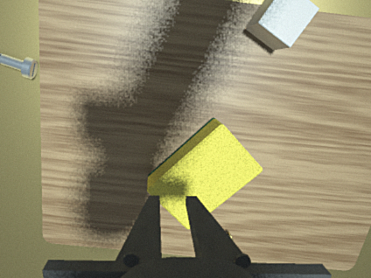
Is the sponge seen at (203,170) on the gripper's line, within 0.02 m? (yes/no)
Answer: no
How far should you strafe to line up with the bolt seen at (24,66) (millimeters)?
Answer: 132 mm to the left, roughly.
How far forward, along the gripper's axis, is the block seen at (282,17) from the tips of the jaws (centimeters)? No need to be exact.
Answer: 11 cm along the approach axis.
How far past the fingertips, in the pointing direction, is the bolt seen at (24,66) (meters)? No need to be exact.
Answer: 0.13 m or so.
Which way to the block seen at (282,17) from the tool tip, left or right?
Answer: The block seen at (282,17)? right.
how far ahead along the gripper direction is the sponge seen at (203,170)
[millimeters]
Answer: Roughly 108 mm.
